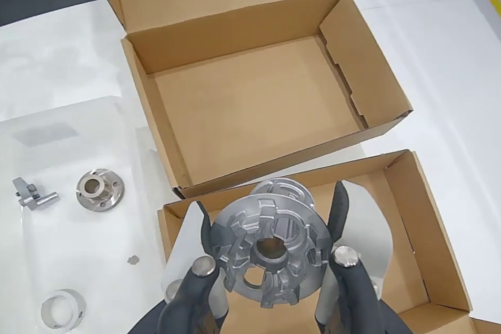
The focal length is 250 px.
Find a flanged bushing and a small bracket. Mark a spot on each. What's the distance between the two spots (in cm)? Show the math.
Flanged bushing: pixel (100, 190), depth ≈ 30.7 cm
Small bracket: pixel (30, 194), depth ≈ 30.0 cm
Gap in the image plane ≈ 8.6 cm
Depth gap = 30.7 - 30.0 = 0.7 cm
Straight-line distance = √(gap in the image plane² + depth gap²) = √(8.6² + 0.7²) = 8.6 cm
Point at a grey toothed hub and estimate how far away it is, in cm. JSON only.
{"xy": [271, 256], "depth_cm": 11.7}
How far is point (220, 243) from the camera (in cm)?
11.3
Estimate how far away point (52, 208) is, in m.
0.313
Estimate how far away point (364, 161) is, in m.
0.312
